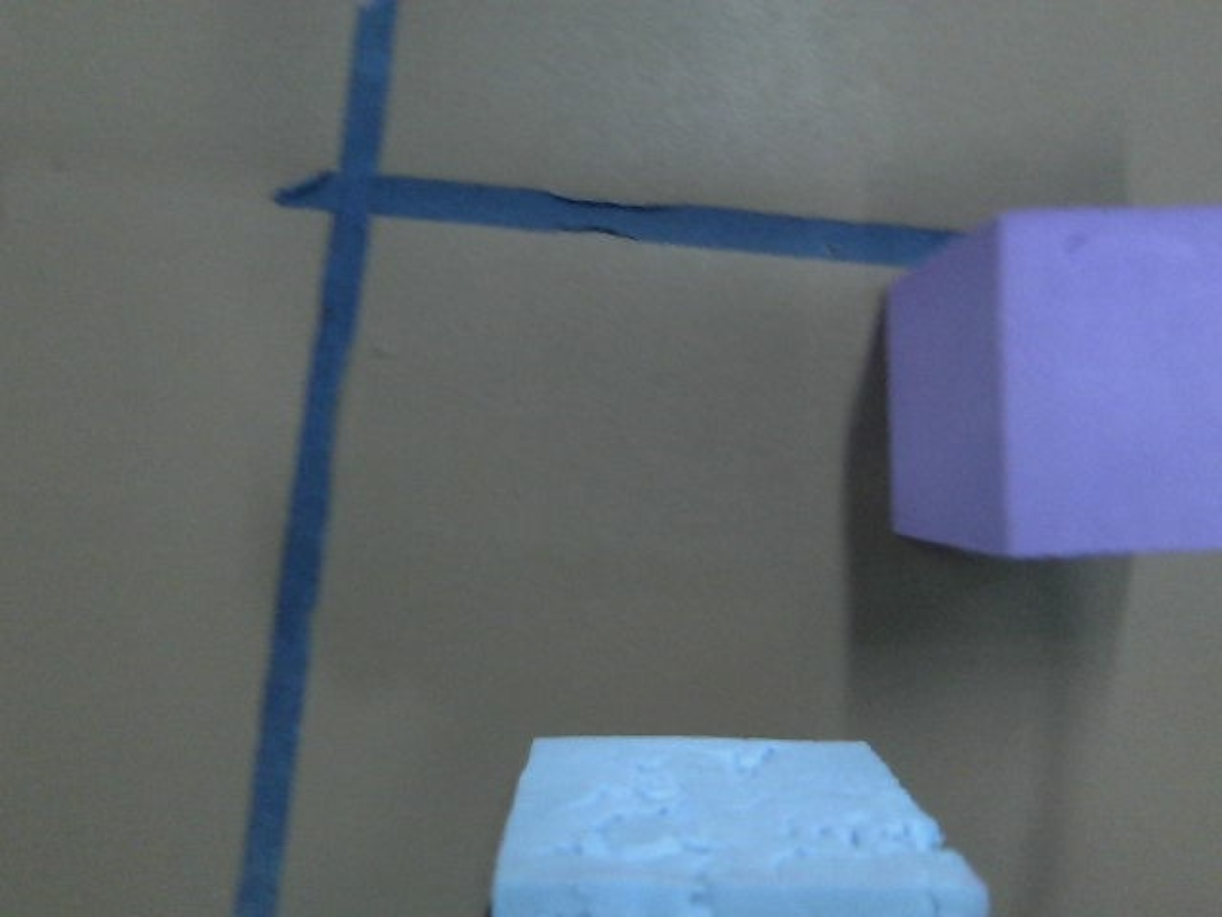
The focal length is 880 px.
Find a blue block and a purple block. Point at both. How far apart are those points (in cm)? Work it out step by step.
Blue block: pixel (736, 831), depth ≈ 10.4 cm
Purple block: pixel (1060, 383), depth ≈ 15.0 cm
Difference in the image plane ≈ 8.4 cm
Depth difference = 15.0 − 10.4 = 4.6 cm
Total distance = √(difference in the image plane² + depth difference²) = √(8.4² + 4.6²) = 9.6 cm
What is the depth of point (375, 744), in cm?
20.8
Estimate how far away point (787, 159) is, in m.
0.211
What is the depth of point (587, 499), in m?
0.209
